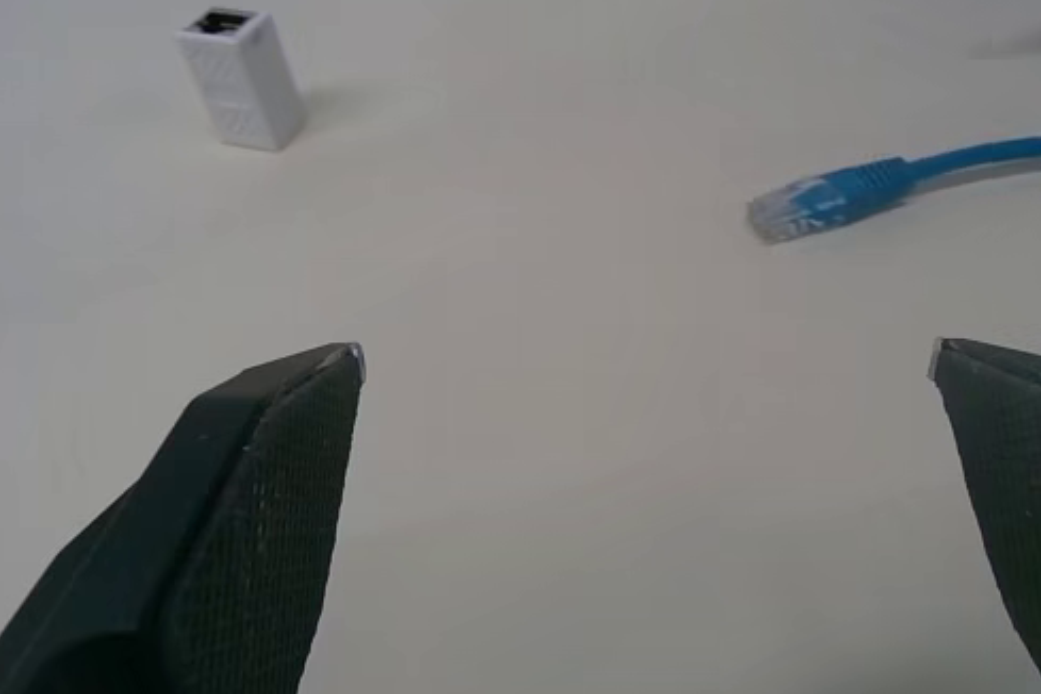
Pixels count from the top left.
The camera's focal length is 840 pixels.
- length of the coupler: 4 cm
